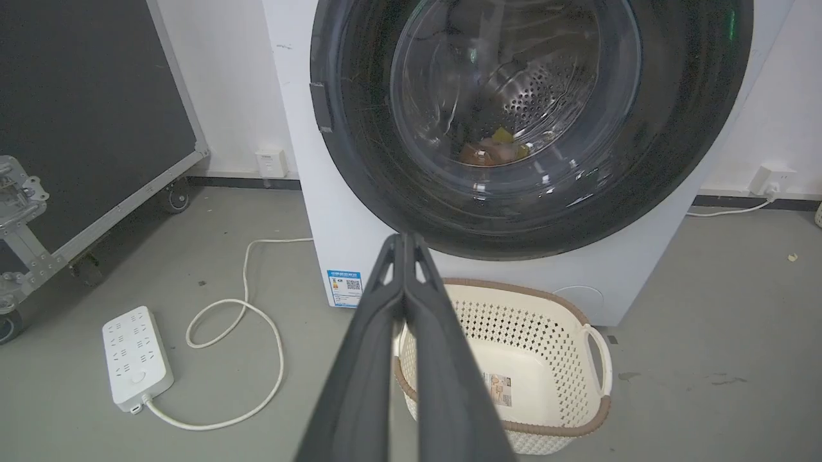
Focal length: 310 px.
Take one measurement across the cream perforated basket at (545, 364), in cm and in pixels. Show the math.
Physical size ≈ 24.9 cm
Opposite edges: (513, 285), (576, 437)
Apparent size = √((576 − 513)² + (437 − 285)²) = 165 px
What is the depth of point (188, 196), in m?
1.144
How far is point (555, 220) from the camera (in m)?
0.449
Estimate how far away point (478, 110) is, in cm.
45.2
